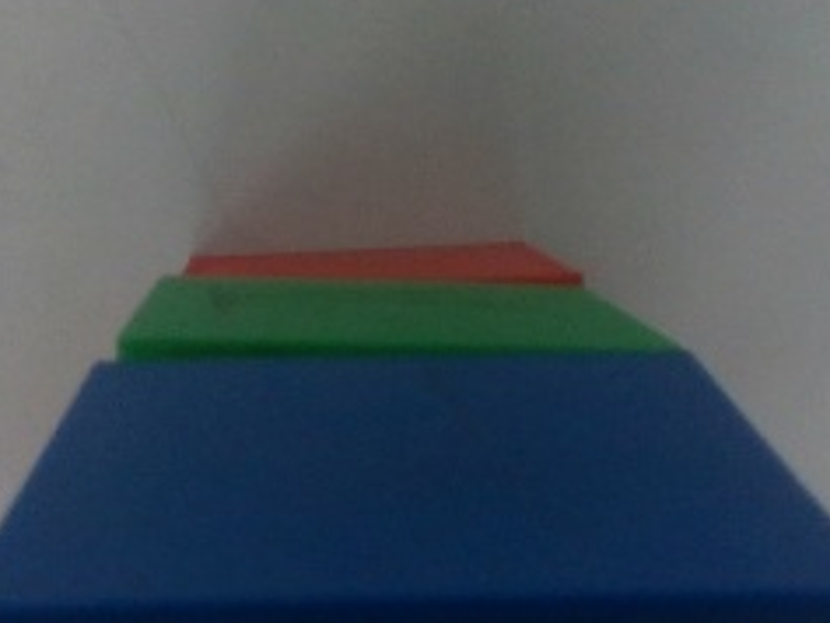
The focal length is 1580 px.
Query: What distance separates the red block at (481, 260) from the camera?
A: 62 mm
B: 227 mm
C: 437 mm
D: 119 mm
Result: B
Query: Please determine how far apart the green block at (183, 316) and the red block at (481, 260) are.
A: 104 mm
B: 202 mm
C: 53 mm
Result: C
